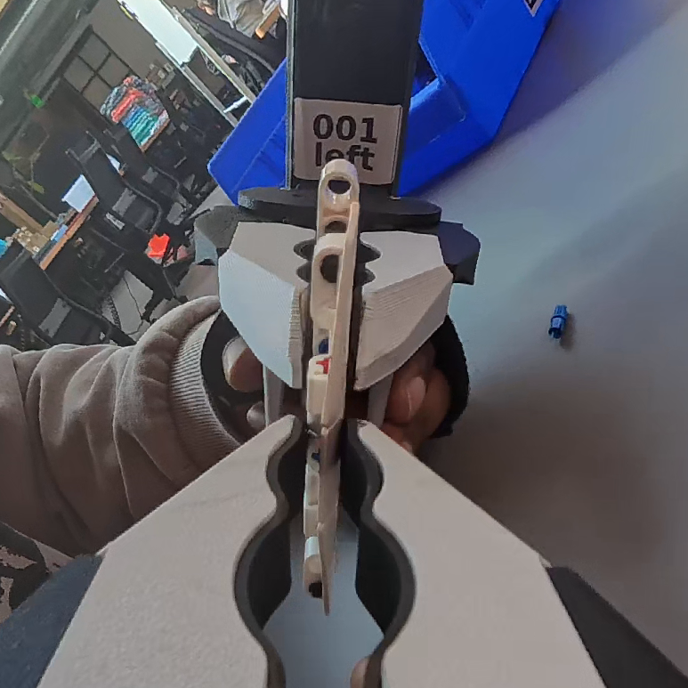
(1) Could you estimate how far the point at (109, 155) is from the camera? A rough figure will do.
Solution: approximately 207 inches
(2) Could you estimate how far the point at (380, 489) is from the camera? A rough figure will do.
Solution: approximately 4 inches
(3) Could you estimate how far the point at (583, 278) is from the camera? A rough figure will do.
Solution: approximately 12 inches
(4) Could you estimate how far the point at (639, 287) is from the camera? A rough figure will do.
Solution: approximately 10 inches
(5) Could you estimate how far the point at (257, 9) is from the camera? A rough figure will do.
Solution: approximately 153 inches
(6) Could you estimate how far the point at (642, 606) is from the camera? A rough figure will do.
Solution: approximately 7 inches
